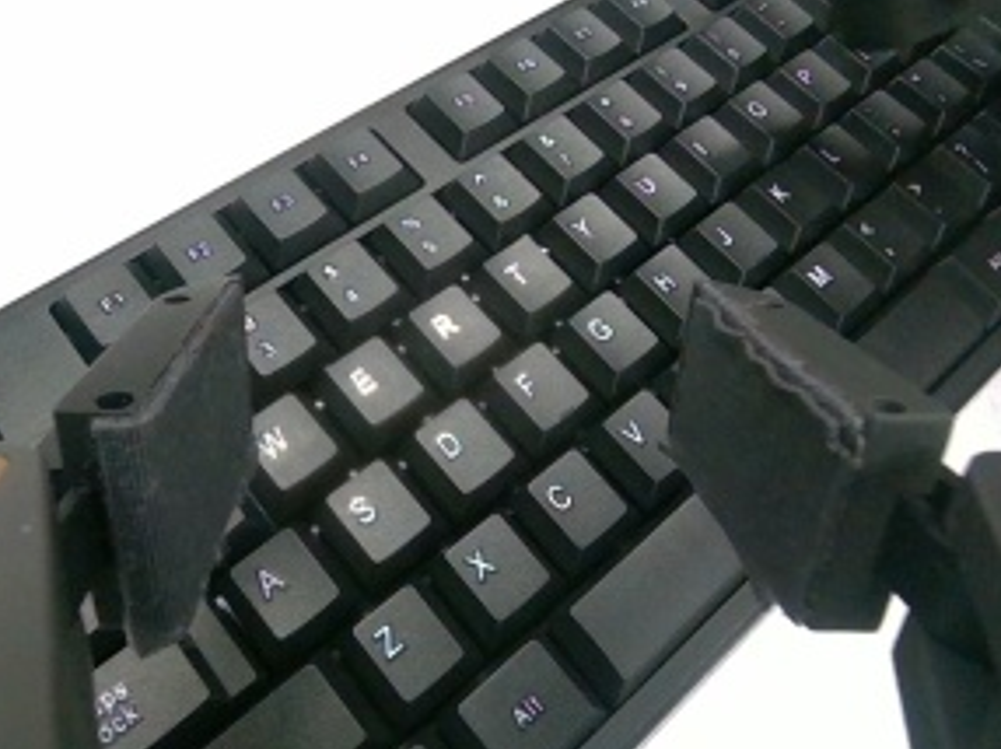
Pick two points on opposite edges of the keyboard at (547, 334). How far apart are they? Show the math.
Actual size ≈ 13.2 cm
Edge pixels: (409, 86), (723, 652)
Size in pixels = sqrt((723 - 409)^2 + (652 - 86)^2) = 647 px
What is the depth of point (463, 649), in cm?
11.9
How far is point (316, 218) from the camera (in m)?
0.15
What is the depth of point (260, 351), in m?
0.14
